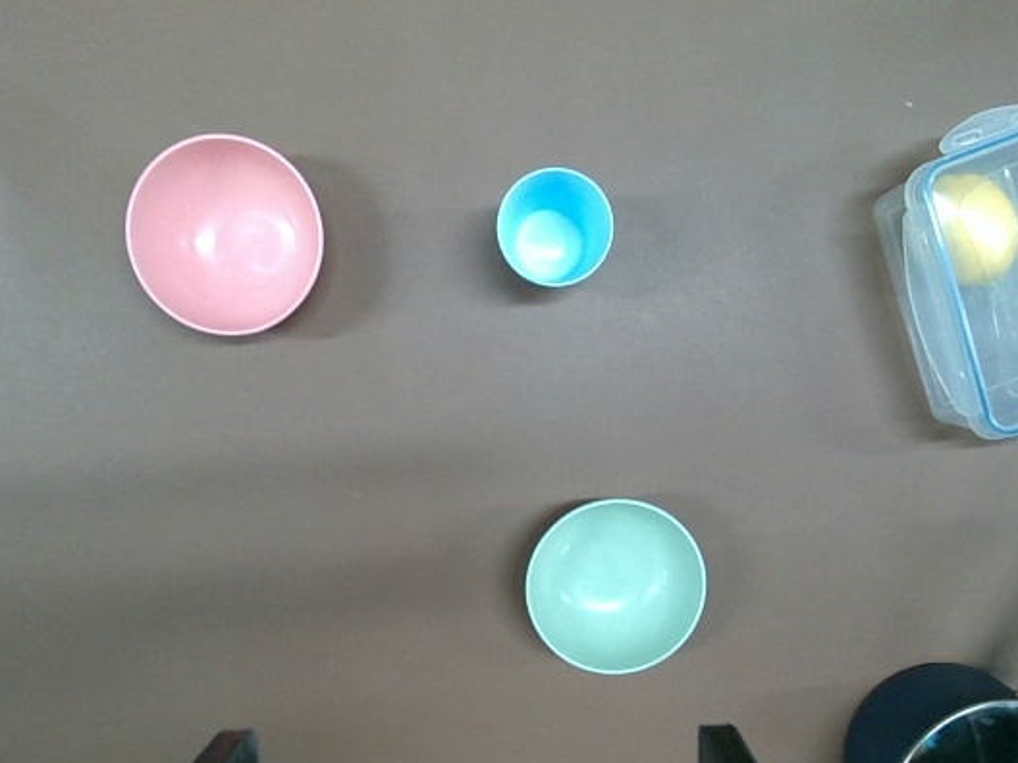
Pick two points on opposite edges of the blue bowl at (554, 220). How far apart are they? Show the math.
Actual size: about 8.7 cm
Edges: (555, 168), (555, 286)
Size in pixels = 286 - 168 = 118 px
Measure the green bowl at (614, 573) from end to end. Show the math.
Actual size: about 13.8 cm
Edges: (527, 586), (704, 586)
Size in pixels = 704 - 527 = 177 px
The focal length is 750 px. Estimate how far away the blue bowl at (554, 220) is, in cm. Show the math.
Distance from the camera = focal length * actual size / size in pixels = 750 * 8.7 / 118 = 55.3 cm
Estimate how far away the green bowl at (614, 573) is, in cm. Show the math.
Distance from the camera = focal length * actual size / size in pixels = 750 * 13.8 / 177 = 58.5 cm
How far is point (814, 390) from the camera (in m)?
0.592
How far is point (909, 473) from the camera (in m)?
0.604
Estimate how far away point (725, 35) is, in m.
0.551
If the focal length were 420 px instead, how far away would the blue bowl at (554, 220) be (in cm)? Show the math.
Distance from the camera = focal length * actual size / size in pixels = 420 * 8.7 / 118 = 31.0 cm
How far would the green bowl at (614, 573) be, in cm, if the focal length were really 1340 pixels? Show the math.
Distance from the camera = focal length * actual size / size in pixels = 1340 * 13.8 / 177 = 104.5 cm
